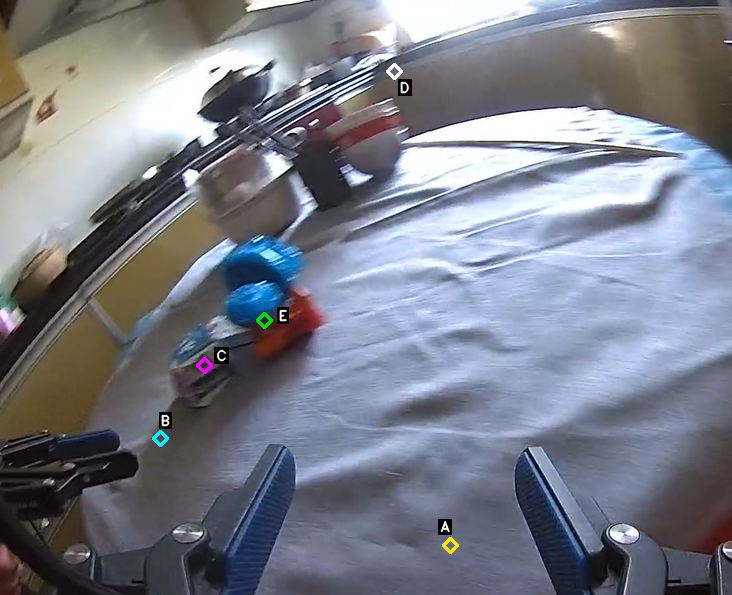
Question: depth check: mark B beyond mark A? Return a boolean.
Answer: True

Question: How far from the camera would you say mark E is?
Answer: Maybe 33.2 cm.

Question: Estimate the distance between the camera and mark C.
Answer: Looks like 34.9 cm.

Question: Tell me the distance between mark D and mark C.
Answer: roughly 155.6 cm

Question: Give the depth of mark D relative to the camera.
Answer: About 152.0 cm.

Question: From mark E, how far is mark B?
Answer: Around 16.4 cm, point to point.

